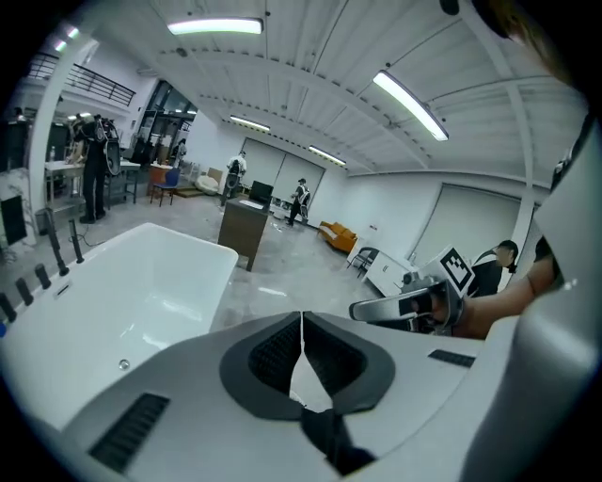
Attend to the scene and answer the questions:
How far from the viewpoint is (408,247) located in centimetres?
240.5

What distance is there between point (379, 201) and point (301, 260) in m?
2.718

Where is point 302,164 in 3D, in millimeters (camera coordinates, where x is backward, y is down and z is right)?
(-4617, -2765, 97)

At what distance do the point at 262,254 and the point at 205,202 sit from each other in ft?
8.902

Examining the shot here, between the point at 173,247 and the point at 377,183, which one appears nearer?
the point at 173,247

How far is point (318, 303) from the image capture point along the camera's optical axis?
1612 millimetres

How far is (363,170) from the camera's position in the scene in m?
4.220

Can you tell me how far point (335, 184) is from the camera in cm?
493.7

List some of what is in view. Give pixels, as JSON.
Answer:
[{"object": "bathtub", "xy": [141, 282]}]

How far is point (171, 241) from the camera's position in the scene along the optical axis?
751 mm

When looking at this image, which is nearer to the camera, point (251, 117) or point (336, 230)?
point (251, 117)

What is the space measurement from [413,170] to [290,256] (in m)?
3.268

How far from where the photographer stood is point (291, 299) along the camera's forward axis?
1.514 metres

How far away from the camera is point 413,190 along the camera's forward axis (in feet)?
8.350

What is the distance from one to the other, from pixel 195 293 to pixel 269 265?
3.960 ft

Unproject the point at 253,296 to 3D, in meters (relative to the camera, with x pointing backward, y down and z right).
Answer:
(-1.342, 0.531, -0.462)

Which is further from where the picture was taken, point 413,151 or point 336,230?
point 336,230

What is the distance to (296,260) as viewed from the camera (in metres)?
2.520
